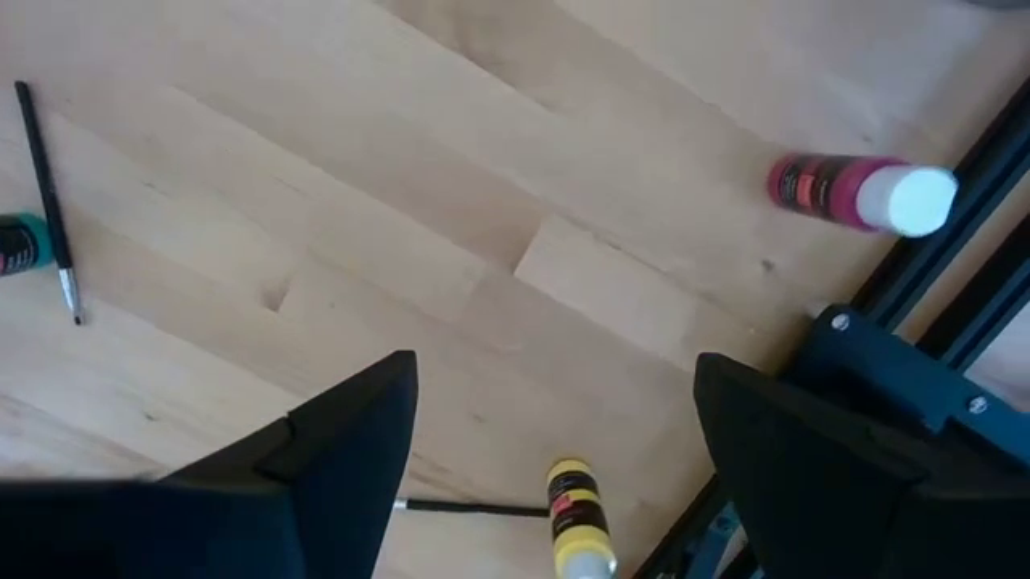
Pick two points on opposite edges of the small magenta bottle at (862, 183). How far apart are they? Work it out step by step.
Actual size ≈ 3.2 cm
Endpoints: (856, 228), (866, 156)
Apparent size = sqrt((866 - 856)^2 + (228 - 156)^2) = 73 px
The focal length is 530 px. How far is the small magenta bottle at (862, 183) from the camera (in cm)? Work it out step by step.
Distance from the camera = focal length * actual size / apparent size = 530 * 3.2 / 73 = 23.2 cm
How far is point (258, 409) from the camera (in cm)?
34.3
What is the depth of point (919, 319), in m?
0.322
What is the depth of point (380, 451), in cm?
8.4
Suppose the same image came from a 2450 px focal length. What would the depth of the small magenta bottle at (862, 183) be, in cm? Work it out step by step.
Distance from the camera = focal length * actual size / apparent size = 2450 * 3.2 / 73 = 107.4 cm
